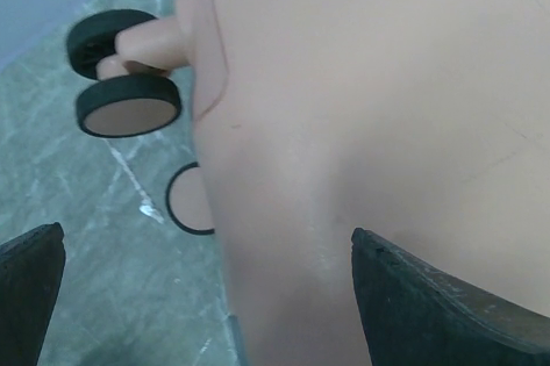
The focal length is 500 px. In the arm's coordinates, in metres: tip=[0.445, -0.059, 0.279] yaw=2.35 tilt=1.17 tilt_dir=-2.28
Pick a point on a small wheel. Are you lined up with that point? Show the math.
Small wheel: pixel (91, 36)
Going straight down, the gripper lands at: (235, 258)
Offset right in the image ~ -0.072 m
Offset up in the image ~ 0.108 m
Image right, in the arm's axes = (cos(yaw), sin(yaw)) = (cos(2.35), sin(2.35)) = (-0.703, 0.711)
Image up, in the arm's axes = (-sin(yaw), cos(yaw)) = (-0.711, -0.703)
Move = offset right * image right + offset up * image up = -0.072 * (-0.703, 0.711) + 0.108 * (-0.711, -0.703) = (-0.026, -0.127) m
Goal = tip + move = (0.445, -0.059) + (-0.026, -0.127) = (0.419, -0.186) m
Distance to move = sqrt((-0.026)**2 + (-0.127)**2) = 0.130 m
Lined up (within 0.02 m)? 0.130 >= 0.02, so no
